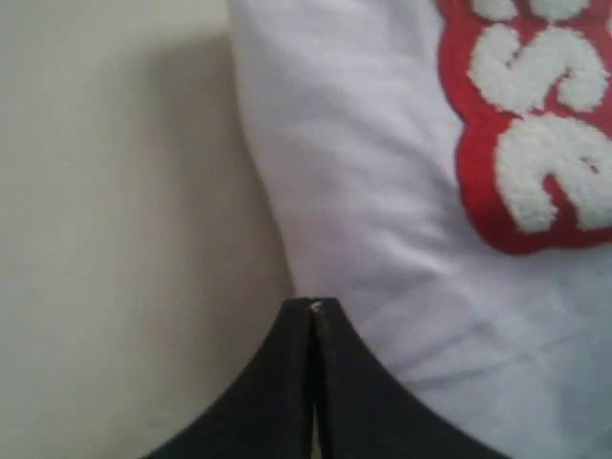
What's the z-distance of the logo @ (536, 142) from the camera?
15.6 centimetres
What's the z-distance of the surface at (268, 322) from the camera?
17.5 centimetres
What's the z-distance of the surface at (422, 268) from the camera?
14.3 centimetres
